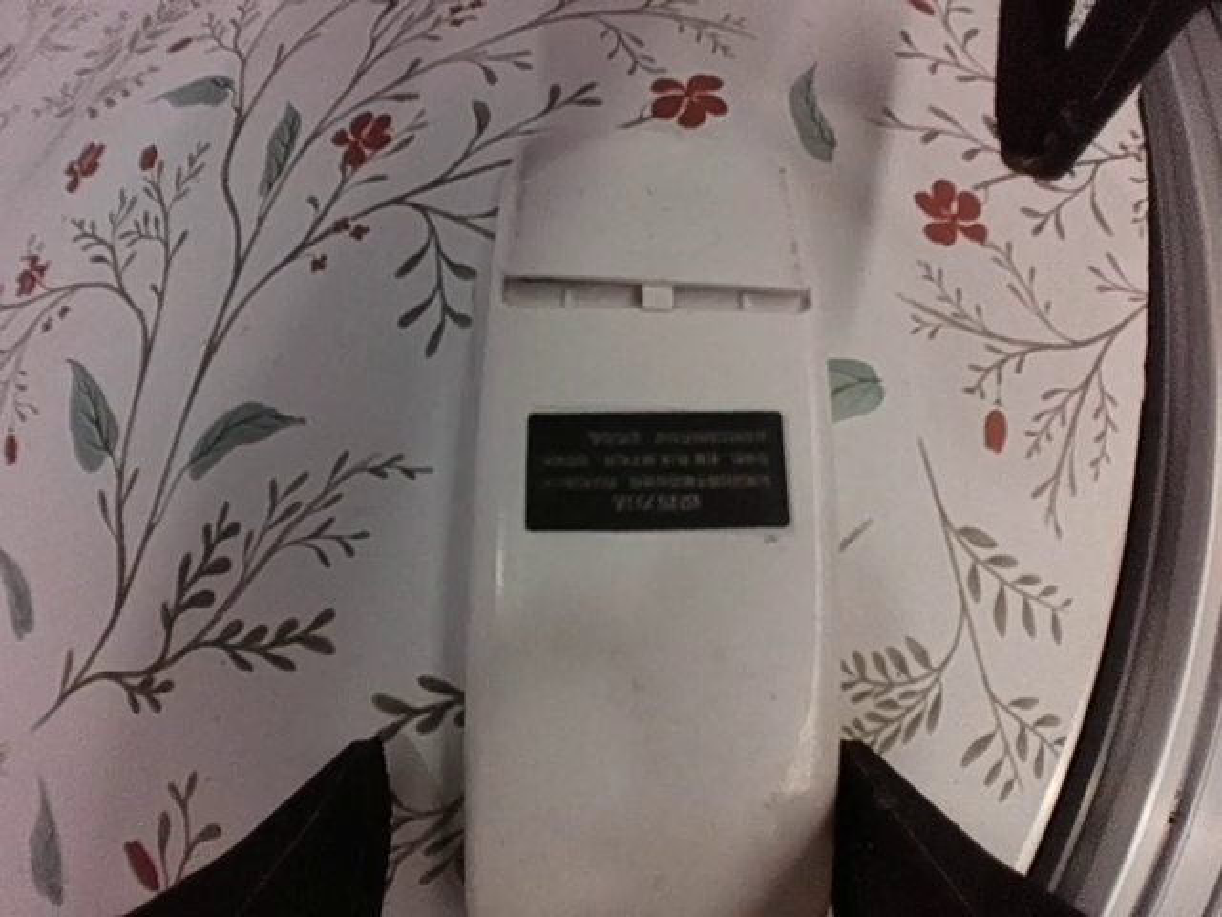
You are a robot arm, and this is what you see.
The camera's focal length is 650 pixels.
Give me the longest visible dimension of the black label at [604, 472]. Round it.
4 cm or so.
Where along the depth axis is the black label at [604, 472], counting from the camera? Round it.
Somewhere near 9 cm.
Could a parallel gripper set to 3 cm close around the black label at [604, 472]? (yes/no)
yes
